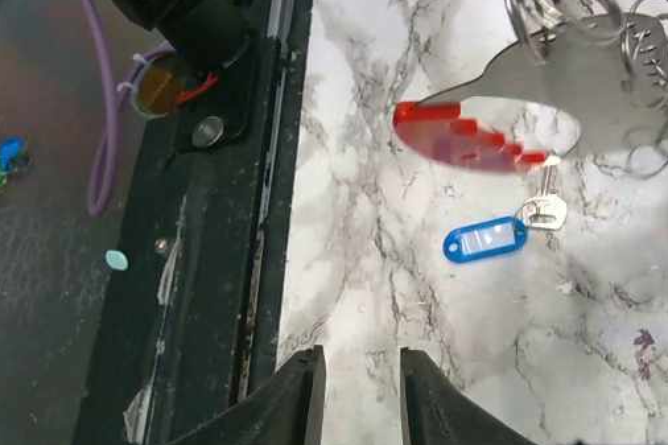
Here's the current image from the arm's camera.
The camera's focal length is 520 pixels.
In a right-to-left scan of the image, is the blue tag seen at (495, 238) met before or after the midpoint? before
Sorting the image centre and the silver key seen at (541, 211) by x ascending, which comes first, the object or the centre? the centre
